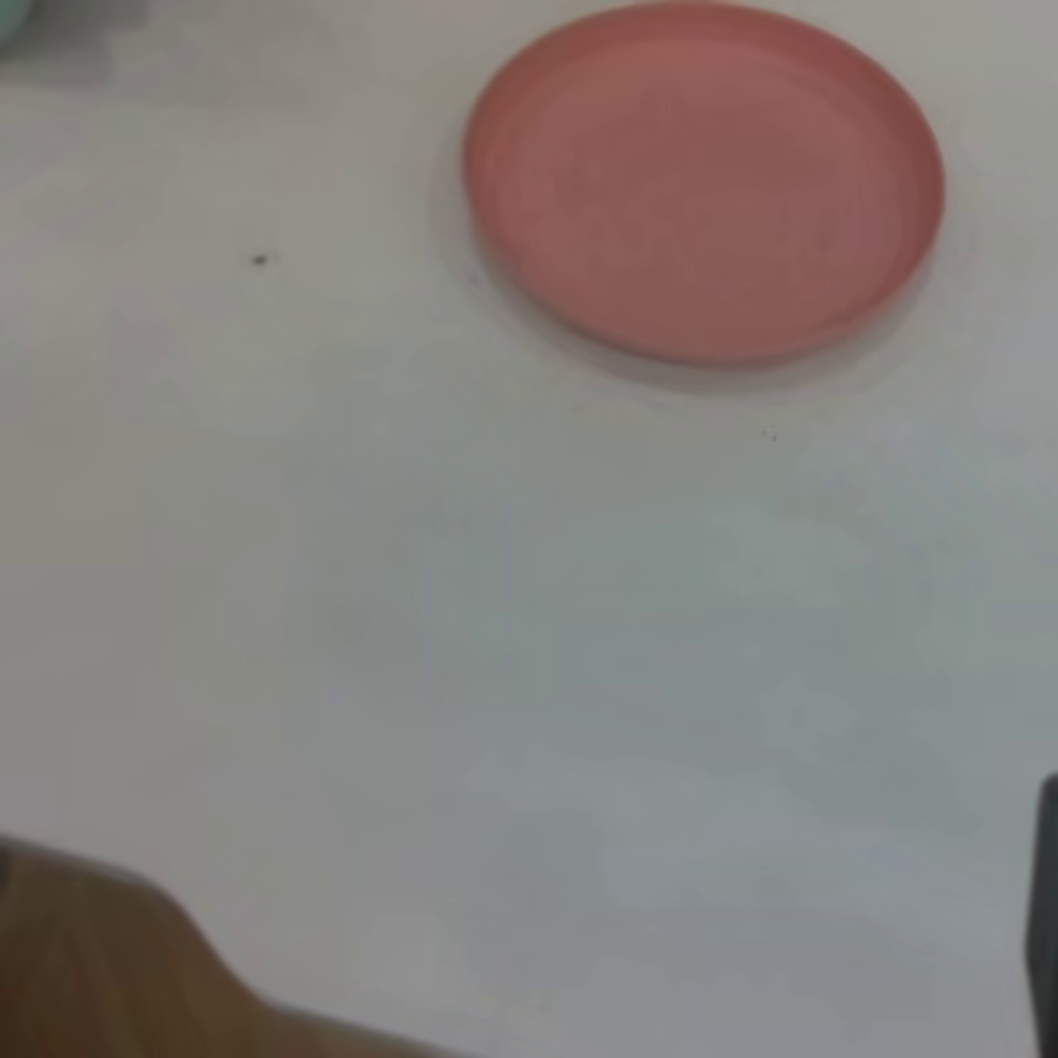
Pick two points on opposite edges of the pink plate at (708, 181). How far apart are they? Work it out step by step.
Physical size ≈ 20.4 cm
Opposite edges: (468, 184), (942, 184)
Size in the image = 942 − 468 = 474 px
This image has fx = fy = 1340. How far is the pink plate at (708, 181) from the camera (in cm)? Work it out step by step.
Depth = focal length × physical size / size in the image = 1340 × 20.4 / 474 = 57.7 cm
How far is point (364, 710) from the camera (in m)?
0.451
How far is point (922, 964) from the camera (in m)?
0.419
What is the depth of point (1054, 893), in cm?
11.7
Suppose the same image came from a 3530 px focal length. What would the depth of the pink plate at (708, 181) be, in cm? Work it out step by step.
Depth = focal length × physical size / size in the image = 3530 × 20.4 / 474 = 151.9 cm
